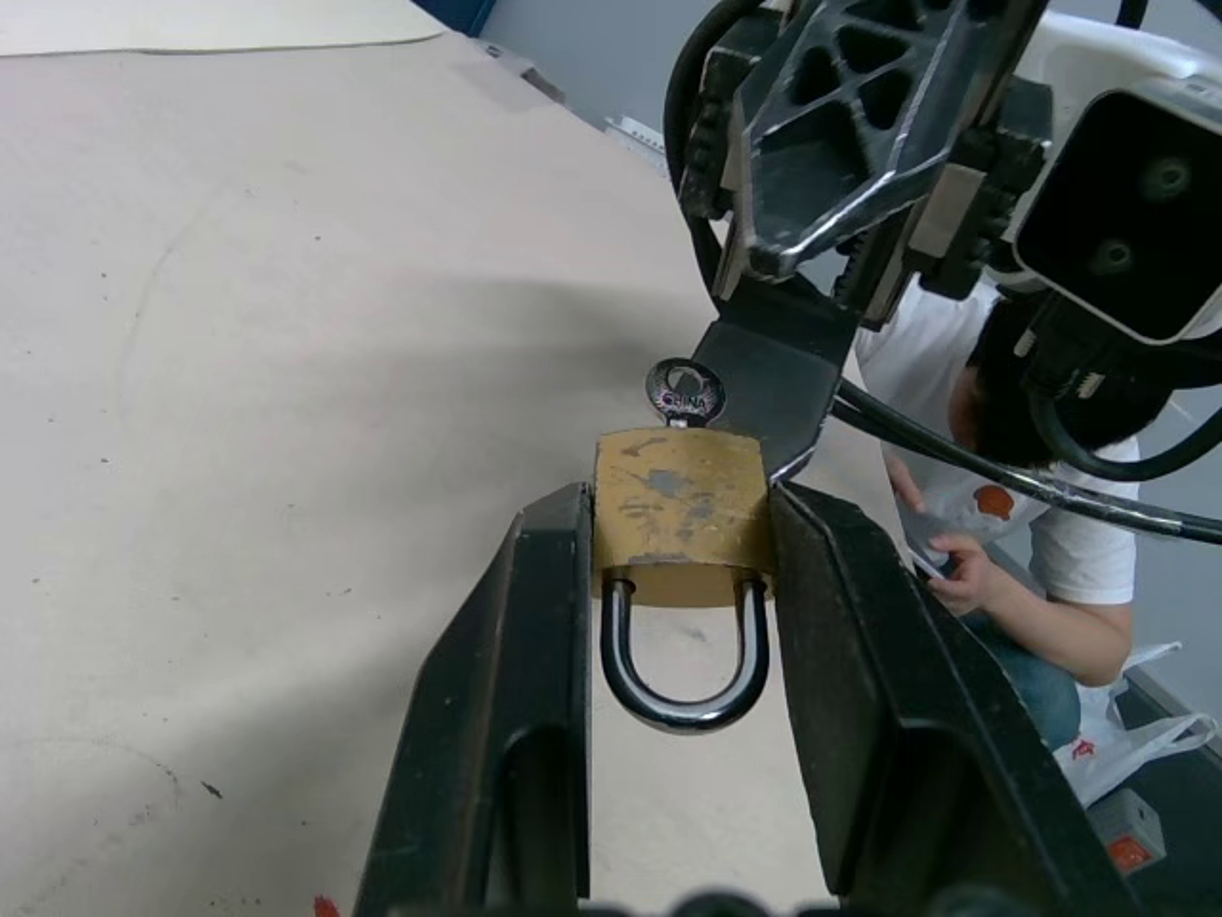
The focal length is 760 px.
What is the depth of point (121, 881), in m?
0.109
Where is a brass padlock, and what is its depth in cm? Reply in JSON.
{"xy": [682, 505], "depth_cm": 9.6}
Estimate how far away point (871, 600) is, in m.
0.070
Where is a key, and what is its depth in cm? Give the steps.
Position in the image: (686, 392)
Endpoints: (646, 392), (724, 392)
Apparent size = 724 - 646 = 78 px
True size ≈ 1.2 cm
Distance from the camera = focal length · true size / apparent size = 760 · 1.2 / 78 = 11.7 cm
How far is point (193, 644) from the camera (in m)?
0.140
